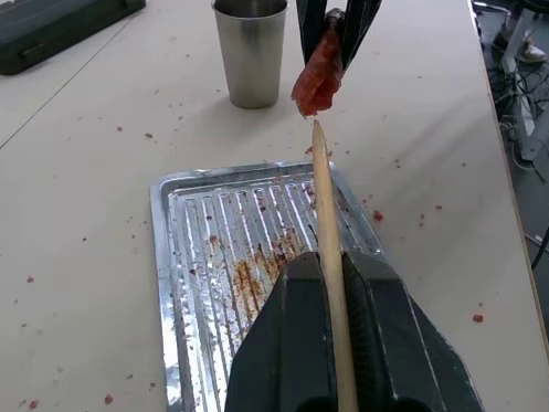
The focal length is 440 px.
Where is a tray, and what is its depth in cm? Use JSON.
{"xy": [232, 224], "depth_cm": 29.2}
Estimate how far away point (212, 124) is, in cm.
37.6
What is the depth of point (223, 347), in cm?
22.6
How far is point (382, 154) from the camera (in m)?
0.350
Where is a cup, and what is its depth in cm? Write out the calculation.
Pixel: (252, 92)
Edge pixels: (221, 49), (282, 49)
Size in pixels = 282 - 221 = 61 px
Actual size ≈ 5.0 cm
Depth = focal length · actual size / size in pixels = 440 · 5.0 / 61 = 36.1 cm
